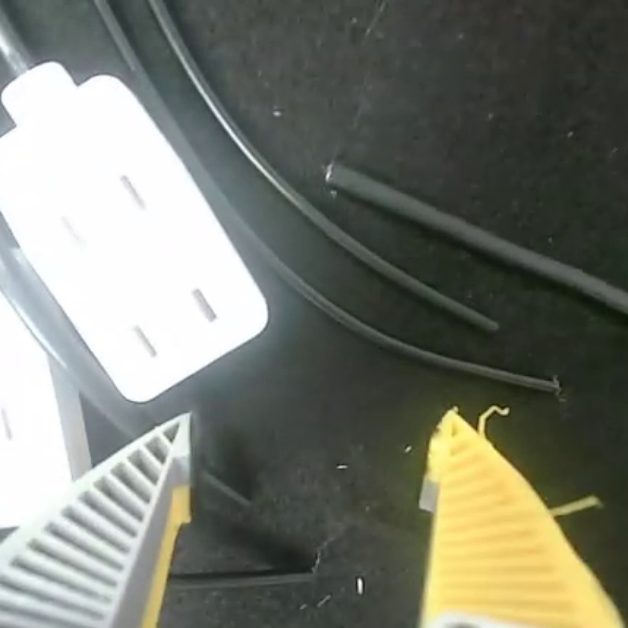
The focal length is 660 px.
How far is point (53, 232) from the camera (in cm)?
11.9
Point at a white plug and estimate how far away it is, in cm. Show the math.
Location: (110, 218)
Edges: (23, 76), (200, 367)
Apparent span = sqrt((200 - 23)^2 + (367 - 76)^2) = 341 px
Real span: about 6.4 cm
Depth = focal length * real span / apparent span = 660 * 6.4 / 341 = 12.4 cm
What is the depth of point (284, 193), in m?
0.14
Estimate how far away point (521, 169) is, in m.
0.14
